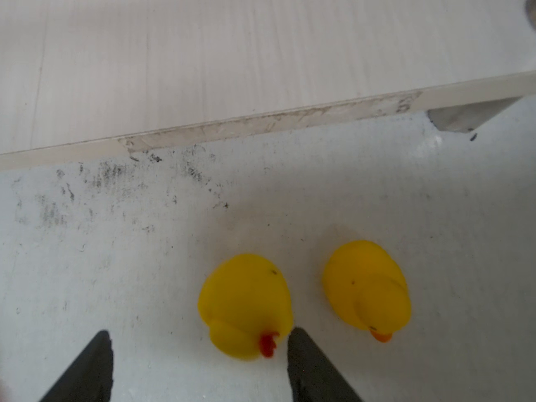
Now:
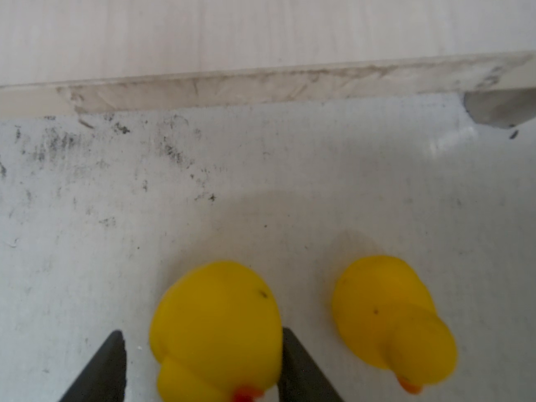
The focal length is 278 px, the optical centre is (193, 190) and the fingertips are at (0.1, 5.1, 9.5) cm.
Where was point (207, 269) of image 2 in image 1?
[233, 260]
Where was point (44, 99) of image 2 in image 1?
[109, 146]
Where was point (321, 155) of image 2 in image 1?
[310, 166]
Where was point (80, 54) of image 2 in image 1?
[130, 117]
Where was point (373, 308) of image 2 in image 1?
[351, 280]
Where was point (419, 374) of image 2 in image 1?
[382, 324]
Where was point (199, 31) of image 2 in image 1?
[202, 95]
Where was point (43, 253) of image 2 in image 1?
[103, 255]
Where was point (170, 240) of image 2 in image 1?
[196, 240]
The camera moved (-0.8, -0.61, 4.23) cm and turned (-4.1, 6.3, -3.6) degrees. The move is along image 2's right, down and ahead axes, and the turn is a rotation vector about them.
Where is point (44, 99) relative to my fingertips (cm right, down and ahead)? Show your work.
Same point in image 1: (109, 146)
Lens distortion: small
With the camera's turn undone = (109, 146) rotated by (4.1, -6.3, 3.6) degrees = (77, 117)
Shift in x = 77 - 44 = 33 px
Pixels from centre = 77 - 193 = -116 px
Depth = (focal length · move right - pixels from centre · move ahead) / shift = (278 · (-0.8) - (-116) · 4.23) / 33 = (-222.4 - (-490.68)) / 33 = 268.28 / 33 = 8.1 cm
Right of the camera ≈ -4.4 cm
Down from the camera ≈ -2.5 cm
From the fingertips = (right, down, depth) - fingertips = (-4.4, -2.5, 8.1) - (0.1, 5.1, 9.5) = (-4.5, -7.6, -1.4) cm
Between the fingers? no
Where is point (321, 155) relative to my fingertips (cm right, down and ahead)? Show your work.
Same point in image 1: (310, 166)
Lens distortion: small
With the camera's turn undone = (310, 166) rotated by (4.1, -6.3, 3.6) degrees = (278, 153)
Shift in x = 278 - 321 = -43 px
Pixels from centre = 278 - 193 = 85 px
Depth = (focal length · move right - pixels from centre · move ahead) / shift = (278 · (-0.8) - 85 · 4.23) / (-43) = (-222.4 - 359.55) / (-43) = -581.95 / (-43) = 13.5 cm
Right of the camera = (x - centre x) · depth / focal length = (321 - 193) · 13.5 / 278 = 6.2 cm
Down from the camera = (y - centre y) · depth / focal length = (155 - 190) · 13.5 / 278 = -1.7 cm
From the fingertips = (right, down, depth) - fingertips = (6.2, -1.7, 13.5) - (0.1, 5.1, 9.5) = (6.1, -6.8, 4.0) cm
Between the fingers? no
